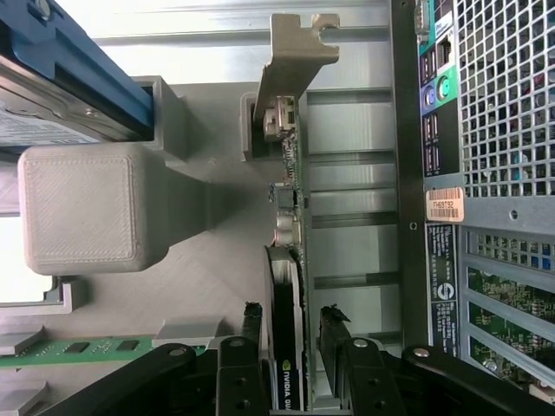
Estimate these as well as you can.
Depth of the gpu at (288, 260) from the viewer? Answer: About 14.4 centimeters.
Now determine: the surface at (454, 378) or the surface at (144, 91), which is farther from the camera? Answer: The surface at (144, 91).
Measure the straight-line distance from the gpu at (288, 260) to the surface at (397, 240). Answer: About 10.0 centimeters.
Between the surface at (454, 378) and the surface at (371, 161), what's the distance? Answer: About 15.6 centimeters.
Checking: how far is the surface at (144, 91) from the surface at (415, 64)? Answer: About 15.3 centimeters.
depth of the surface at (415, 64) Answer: About 20.0 centimeters.
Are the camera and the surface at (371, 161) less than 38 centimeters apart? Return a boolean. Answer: True
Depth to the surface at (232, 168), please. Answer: About 21.3 centimeters.
